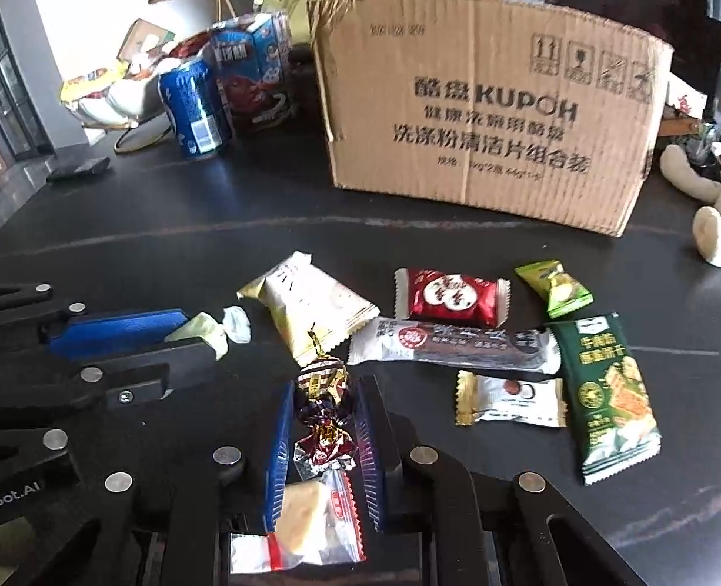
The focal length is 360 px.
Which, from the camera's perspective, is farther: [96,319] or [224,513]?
[96,319]

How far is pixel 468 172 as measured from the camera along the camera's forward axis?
230mm

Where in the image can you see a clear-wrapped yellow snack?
(311, 521)

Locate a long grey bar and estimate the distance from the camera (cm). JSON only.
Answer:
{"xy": [453, 343], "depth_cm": 16.8}

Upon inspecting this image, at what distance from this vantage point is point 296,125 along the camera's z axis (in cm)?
38.2

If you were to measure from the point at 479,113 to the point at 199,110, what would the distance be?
280 millimetres

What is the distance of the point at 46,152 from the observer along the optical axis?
6.229 feet

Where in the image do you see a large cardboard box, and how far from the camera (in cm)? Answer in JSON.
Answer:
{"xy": [483, 113], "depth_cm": 19.4}

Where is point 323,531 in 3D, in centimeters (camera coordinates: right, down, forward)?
(-1.2, 9.6, 12.3)

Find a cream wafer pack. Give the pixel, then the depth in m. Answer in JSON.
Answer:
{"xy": [311, 303], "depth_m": 0.178}

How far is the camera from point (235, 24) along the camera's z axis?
288mm

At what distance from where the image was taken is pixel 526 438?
14.9 cm

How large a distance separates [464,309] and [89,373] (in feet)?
0.538

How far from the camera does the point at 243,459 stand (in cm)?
7.3

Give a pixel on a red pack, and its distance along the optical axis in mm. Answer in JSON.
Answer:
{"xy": [450, 296], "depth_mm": 183}

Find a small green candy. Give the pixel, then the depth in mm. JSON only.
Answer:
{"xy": [553, 287], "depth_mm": 188}

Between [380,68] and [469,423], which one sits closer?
[469,423]

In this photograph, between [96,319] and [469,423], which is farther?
[469,423]

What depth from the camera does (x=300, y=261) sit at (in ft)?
0.650

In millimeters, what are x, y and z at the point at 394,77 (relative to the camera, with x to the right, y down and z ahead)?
(24, -131, 194)

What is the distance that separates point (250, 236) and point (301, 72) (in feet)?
0.726

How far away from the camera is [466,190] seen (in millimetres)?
241

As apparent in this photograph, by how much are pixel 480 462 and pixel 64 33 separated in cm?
240.6
